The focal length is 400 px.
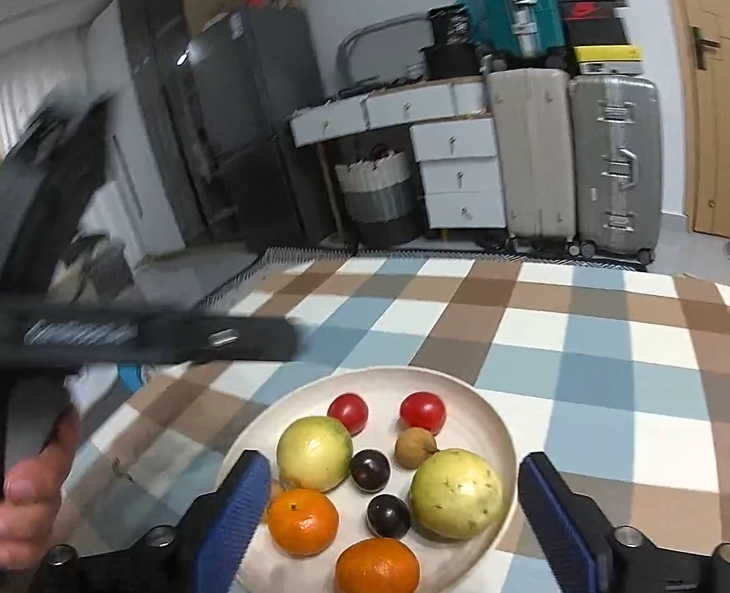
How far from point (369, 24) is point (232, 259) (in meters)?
1.944

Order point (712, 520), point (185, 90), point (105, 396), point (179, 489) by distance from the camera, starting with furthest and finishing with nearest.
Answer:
point (185, 90)
point (105, 396)
point (179, 489)
point (712, 520)

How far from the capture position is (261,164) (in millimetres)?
2336

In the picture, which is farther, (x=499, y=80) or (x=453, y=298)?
(x=499, y=80)

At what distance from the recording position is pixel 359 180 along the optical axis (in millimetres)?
1992

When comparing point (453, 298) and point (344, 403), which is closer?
point (344, 403)

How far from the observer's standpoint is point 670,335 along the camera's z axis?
29.5 centimetres

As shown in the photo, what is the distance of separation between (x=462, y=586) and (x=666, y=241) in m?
2.176

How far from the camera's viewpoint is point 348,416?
267mm

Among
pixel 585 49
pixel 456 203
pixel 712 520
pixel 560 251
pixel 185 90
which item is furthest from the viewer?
pixel 185 90

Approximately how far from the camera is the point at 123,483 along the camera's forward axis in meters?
0.282

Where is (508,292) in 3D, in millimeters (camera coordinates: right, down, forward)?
(162, -7, 426)

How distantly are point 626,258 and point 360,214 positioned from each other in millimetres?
1358

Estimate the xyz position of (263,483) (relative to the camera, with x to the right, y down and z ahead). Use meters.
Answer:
(-0.032, 0.056, 0.108)

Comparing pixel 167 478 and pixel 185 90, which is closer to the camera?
pixel 167 478

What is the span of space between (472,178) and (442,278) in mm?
1377

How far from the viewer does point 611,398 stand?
0.251 m

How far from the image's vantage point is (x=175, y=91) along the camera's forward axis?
2522mm

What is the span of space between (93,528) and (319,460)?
0.781ft

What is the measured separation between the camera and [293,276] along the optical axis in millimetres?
619

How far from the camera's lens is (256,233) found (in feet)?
8.925

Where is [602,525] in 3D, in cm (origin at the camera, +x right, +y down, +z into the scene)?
(5.4, 5.0, 6.6)

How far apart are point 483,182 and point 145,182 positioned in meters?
3.187
